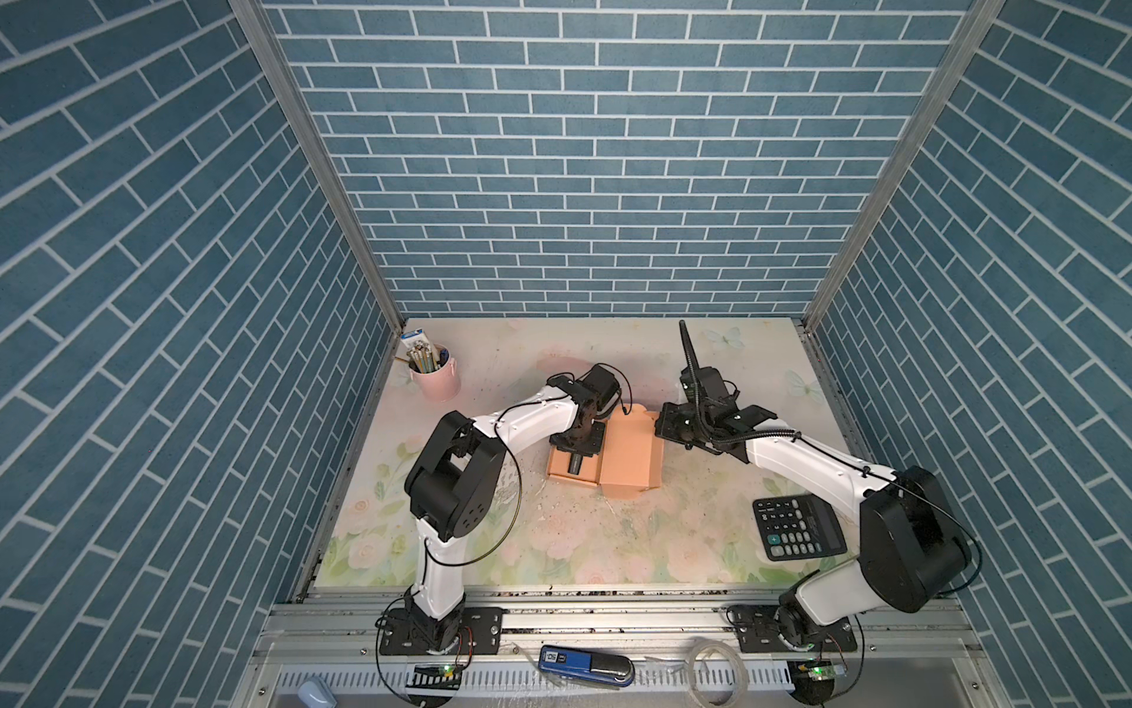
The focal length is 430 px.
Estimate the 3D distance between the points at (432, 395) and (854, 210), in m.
1.092
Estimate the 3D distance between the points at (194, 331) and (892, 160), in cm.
129.0
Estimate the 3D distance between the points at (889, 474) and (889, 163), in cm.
75.1
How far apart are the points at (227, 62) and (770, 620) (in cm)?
127.7
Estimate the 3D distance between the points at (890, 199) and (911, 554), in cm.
82.8
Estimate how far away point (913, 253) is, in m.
0.888
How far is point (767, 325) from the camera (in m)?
1.247
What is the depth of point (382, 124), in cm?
85.8
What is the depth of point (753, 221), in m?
1.028
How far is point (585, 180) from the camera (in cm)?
94.6
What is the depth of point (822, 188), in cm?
97.1
